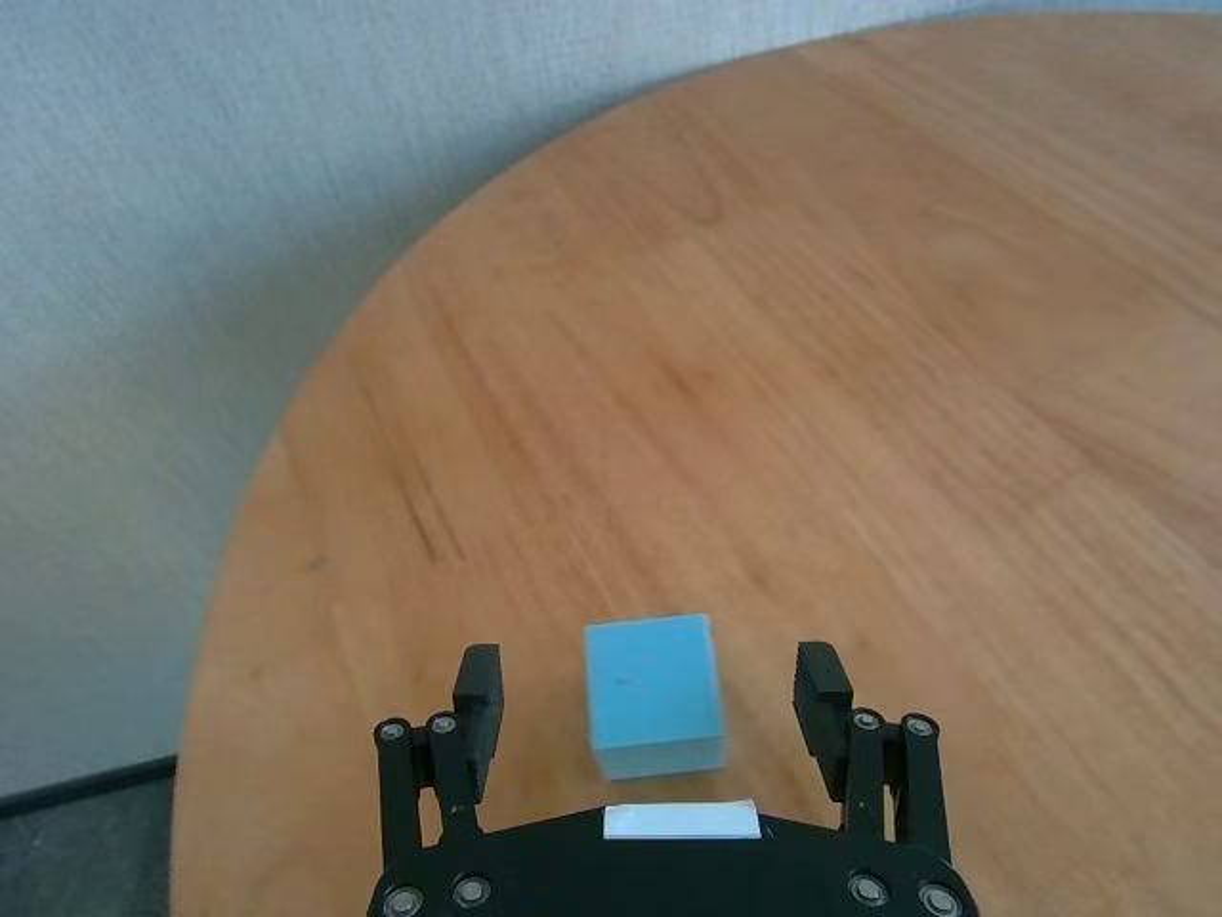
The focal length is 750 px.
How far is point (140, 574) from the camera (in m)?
0.64
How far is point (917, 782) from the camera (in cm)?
12.5
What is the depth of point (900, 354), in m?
0.26
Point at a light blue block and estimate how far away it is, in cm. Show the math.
Pixel: (652, 669)
Edge pixels: (645, 619), (662, 775)
Apparent size = sqrt((662 - 645)^2 + (775 - 619)^2) = 157 px
Actual size ≈ 3.9 cm
Distance from the camera = focal length * actual size / apparent size = 750 * 3.9 / 157 = 18.6 cm
